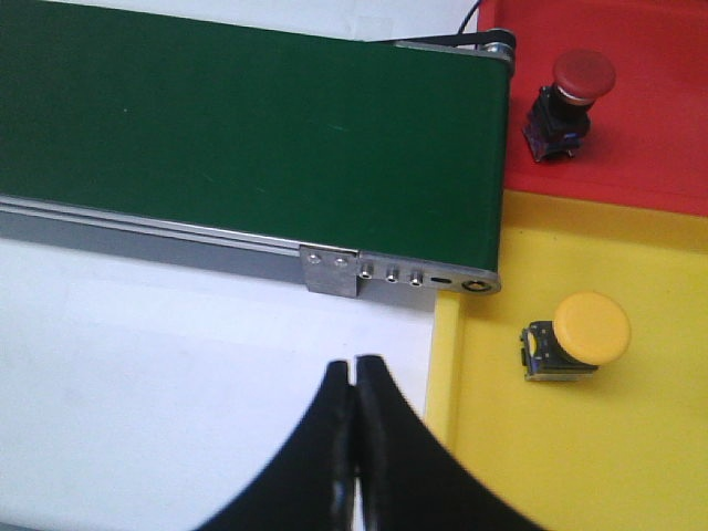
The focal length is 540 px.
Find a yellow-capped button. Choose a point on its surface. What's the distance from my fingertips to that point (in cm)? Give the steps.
Where the fingertips would meet: pixel (364, 402), depth ≈ 11.7 cm
Yellow-capped button: pixel (591, 325), depth ≈ 27.5 cm
Forward = object depth - fingertip depth = 27.5 - 11.7 = 15.8 cm
Right of the fingertips ≈ 11.8 cm
Down from the fingertips ≈ 0.5 cm
Total distance = √(forward² + right² + down²) = √(15.8² + 11.8² + 0.5²) = 19.7 cm
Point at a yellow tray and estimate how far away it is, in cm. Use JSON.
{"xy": [603, 453], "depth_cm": 32.3}
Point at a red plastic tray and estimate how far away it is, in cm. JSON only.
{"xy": [643, 157], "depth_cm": 40.6}
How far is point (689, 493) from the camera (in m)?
0.314
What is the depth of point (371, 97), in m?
0.343
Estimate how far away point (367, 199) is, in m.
0.315
